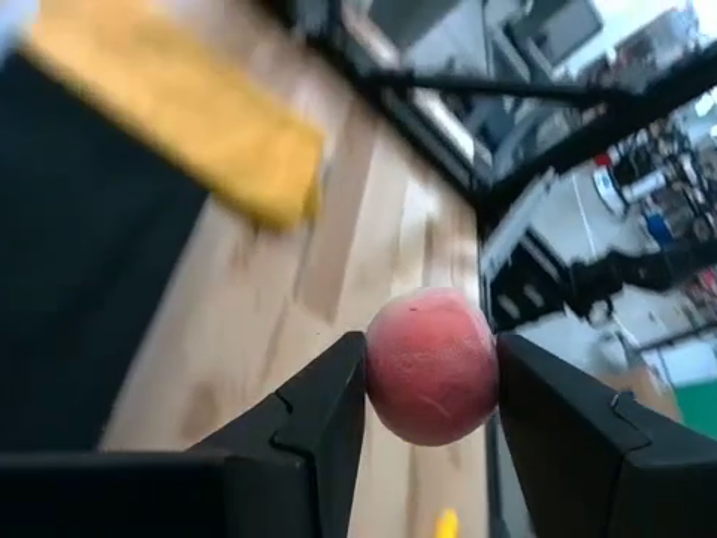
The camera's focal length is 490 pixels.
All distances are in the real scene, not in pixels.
Euclidean pixel x=414, y=453–pixel x=644, y=398 ... 108.1 in
Euclidean pixel x=275, y=351–pixel x=286, y=301 ... 1.6 in
Euclidean pixel x=623, y=363–pixel x=356, y=377 ... 149.9 in
pixel x=644, y=398 distance to camera ... 100.3 in
